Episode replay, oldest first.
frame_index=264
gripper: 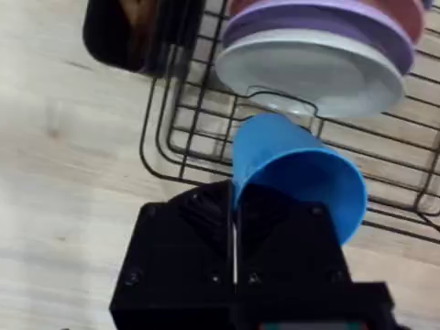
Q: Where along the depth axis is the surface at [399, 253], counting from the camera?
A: 45.7 cm
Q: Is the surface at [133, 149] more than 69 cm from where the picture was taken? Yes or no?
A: no
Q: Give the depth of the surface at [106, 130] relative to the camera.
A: 40.4 cm
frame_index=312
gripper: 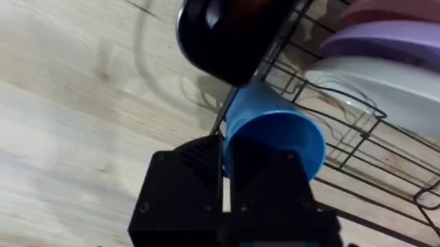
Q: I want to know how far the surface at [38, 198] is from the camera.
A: 34.6 cm
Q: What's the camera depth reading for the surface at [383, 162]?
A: 35.4 cm
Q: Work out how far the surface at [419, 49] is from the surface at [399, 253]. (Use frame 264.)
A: 27.2 cm
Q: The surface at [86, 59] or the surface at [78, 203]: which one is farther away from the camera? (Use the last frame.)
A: the surface at [78, 203]
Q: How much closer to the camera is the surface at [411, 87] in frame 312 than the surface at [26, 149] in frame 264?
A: 25.9 cm
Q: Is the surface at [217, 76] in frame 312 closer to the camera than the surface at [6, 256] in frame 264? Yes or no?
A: yes
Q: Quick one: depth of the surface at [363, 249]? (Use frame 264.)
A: 45.3 cm
